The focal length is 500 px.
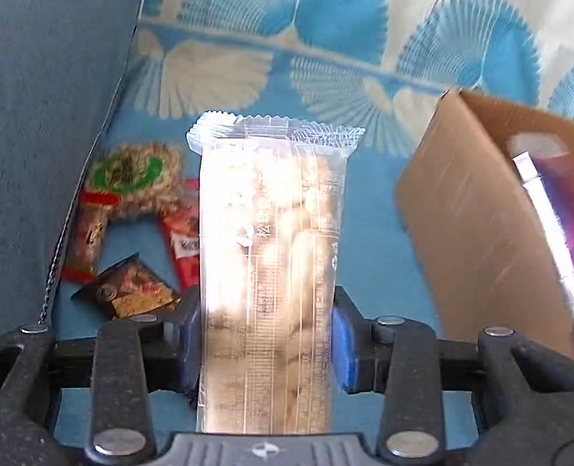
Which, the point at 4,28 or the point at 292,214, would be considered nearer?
the point at 292,214

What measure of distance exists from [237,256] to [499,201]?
0.253m

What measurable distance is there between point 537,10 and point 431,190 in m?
0.474

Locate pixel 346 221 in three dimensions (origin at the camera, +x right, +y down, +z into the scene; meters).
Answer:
(0.054, -0.010, 0.449)

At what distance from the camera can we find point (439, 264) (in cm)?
39.9

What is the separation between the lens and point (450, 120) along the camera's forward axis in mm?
405

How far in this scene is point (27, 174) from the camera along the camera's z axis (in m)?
0.211

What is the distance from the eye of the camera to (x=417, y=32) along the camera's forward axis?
2.066 feet

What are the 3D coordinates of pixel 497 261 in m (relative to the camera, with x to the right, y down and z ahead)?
(0.146, 0.022, 0.323)

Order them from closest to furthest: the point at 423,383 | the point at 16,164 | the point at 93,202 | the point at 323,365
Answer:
the point at 423,383 → the point at 323,365 → the point at 16,164 → the point at 93,202

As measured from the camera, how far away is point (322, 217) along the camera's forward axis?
140 mm

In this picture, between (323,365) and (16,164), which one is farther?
(16,164)

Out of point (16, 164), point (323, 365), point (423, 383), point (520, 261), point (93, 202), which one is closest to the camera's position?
point (423, 383)

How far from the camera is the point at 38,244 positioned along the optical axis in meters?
0.229

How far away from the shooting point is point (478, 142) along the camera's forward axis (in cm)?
35.9

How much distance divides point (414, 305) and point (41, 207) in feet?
0.945

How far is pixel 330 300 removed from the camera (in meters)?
0.137

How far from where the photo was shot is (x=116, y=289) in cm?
30.6

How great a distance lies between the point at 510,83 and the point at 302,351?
71.4 centimetres

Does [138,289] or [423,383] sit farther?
[138,289]

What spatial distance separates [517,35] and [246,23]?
427 mm

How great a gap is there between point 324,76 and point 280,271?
0.524 metres

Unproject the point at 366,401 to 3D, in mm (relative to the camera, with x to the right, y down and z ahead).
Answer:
(50, 106, 297)
